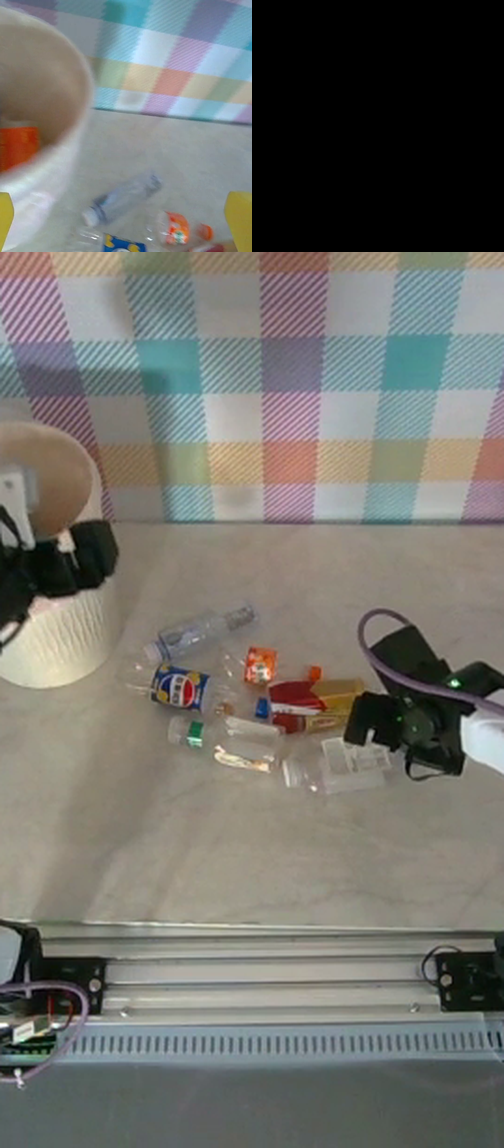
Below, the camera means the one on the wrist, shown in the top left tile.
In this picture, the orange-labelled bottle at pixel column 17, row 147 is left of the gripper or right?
left
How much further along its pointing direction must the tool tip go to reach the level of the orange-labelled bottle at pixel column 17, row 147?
about 19.3 centimeters
